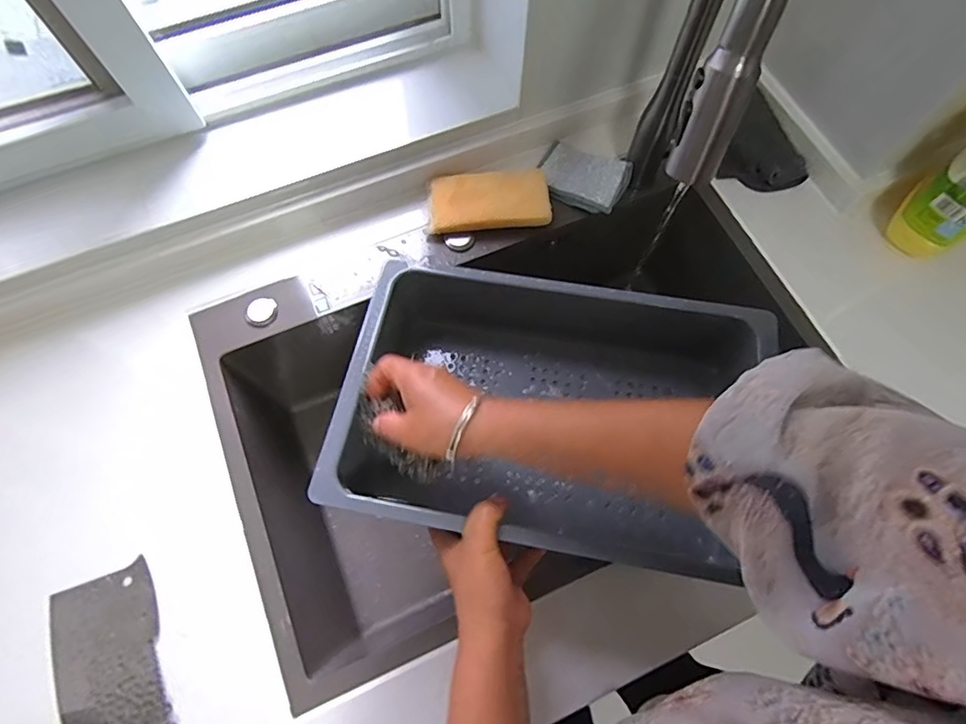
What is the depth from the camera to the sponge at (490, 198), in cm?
66.5
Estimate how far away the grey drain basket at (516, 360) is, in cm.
50.3
